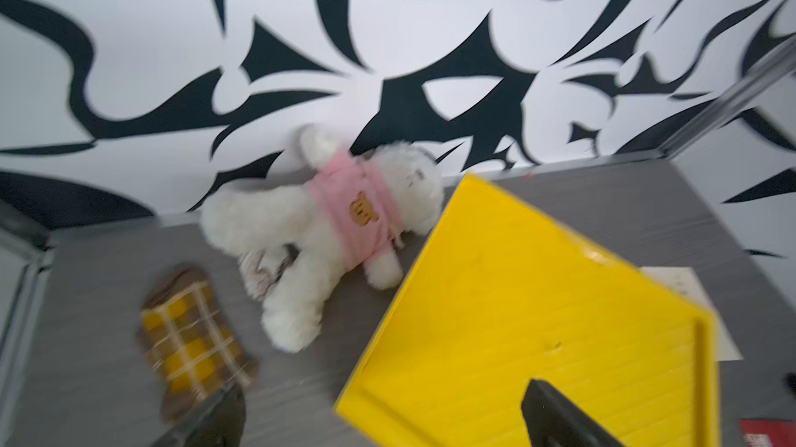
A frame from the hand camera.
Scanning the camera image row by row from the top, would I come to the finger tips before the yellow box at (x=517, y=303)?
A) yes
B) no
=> B) no
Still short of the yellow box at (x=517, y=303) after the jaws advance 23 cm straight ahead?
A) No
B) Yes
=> A) No
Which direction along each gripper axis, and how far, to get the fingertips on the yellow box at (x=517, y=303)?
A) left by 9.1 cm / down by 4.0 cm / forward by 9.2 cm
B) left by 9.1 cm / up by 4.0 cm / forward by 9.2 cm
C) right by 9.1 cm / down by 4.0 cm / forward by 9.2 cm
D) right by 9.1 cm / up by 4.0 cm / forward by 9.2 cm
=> C) right by 9.1 cm / down by 4.0 cm / forward by 9.2 cm
